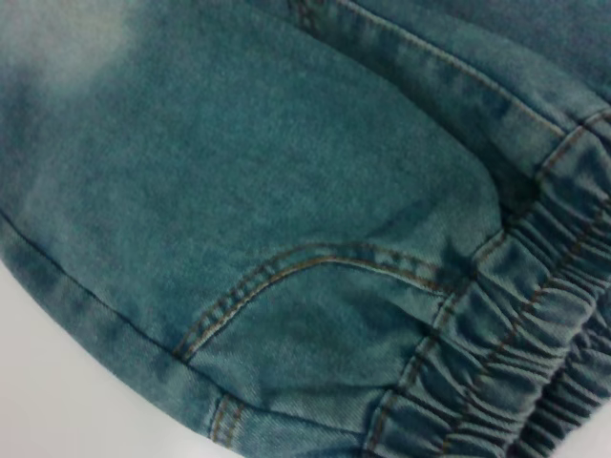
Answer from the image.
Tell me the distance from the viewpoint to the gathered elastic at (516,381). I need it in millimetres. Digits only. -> 212
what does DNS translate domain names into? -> IP addresses
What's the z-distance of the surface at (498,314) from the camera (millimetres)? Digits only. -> 216
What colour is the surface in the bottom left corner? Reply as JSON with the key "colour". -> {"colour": "white"}
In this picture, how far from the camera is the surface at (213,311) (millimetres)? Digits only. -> 248
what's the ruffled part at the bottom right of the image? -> an elastic waistband
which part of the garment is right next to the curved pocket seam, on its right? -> the gathered waistband
